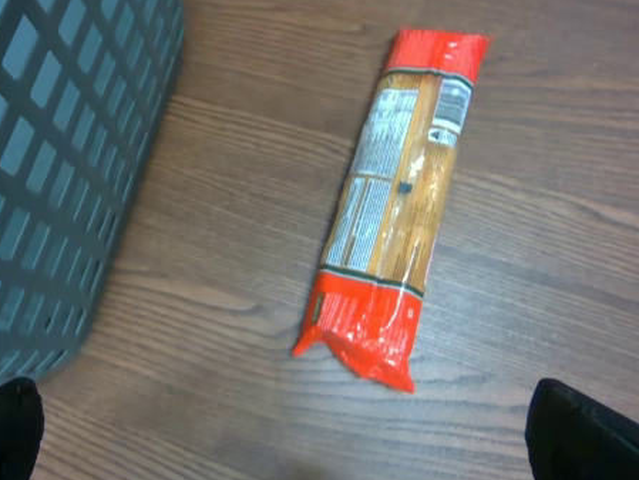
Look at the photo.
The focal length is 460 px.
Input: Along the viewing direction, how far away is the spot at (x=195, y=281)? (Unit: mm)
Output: Approx. 370 millimetres
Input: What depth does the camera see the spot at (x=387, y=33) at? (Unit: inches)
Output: Approx. 17.4 inches
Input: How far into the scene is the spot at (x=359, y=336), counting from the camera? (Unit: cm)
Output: Approx. 32.6 centimetres
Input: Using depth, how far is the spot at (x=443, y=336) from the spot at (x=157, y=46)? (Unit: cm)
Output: Approx. 30.9 centimetres
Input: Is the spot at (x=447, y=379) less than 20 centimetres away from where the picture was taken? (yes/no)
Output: No
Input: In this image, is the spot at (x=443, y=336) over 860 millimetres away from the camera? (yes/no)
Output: No
